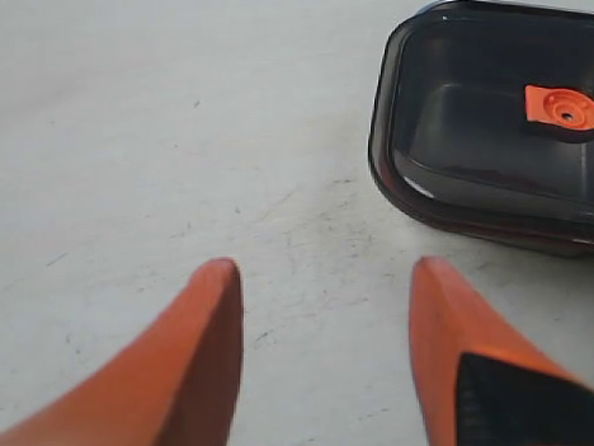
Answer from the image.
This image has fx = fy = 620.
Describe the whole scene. Two blurry orange gripper fingers reach in from the bottom of the view over a scuffed, whitish surface. At the upper right, partly out of frame, is a dark, glossy, rounded container or lid with a small orange piece on it. The rest of the surface is bare.
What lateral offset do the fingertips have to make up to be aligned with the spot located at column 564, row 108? 5.9 inches right
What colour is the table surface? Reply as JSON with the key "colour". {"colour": "white"}
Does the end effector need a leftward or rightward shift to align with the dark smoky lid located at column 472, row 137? right
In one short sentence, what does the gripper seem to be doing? It seems to be approaching a container on the table, with nothing held between its fingers yet.
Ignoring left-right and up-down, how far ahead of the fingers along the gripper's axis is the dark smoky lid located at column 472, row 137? ~11.0 inches
